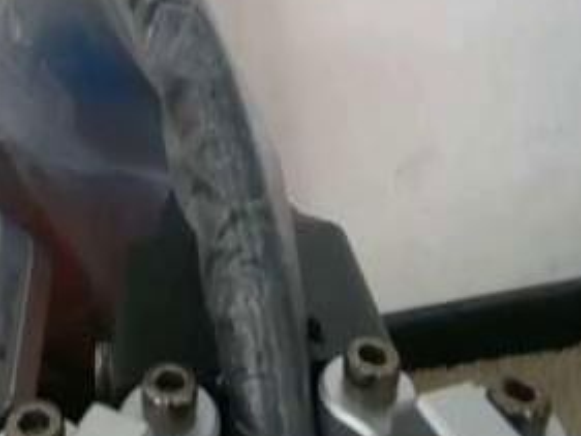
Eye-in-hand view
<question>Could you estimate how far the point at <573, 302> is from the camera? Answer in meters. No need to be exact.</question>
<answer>About 0.62 m.</answer>
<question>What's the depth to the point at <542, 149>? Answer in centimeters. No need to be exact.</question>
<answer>About 55 cm.</answer>
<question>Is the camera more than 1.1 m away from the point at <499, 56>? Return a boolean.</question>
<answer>False</answer>
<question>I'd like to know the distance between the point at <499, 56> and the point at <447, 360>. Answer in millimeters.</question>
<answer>About 202 mm.</answer>
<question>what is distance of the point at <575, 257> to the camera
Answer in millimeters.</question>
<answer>About 606 mm.</answer>
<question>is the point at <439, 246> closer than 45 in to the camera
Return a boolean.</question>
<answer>True</answer>
